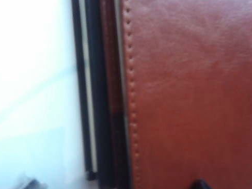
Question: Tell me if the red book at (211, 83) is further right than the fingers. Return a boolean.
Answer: True

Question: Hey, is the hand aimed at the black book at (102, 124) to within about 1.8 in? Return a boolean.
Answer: True

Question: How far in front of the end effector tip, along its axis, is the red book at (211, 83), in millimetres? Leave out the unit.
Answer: 29

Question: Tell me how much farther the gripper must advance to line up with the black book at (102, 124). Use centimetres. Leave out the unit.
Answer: 1.9

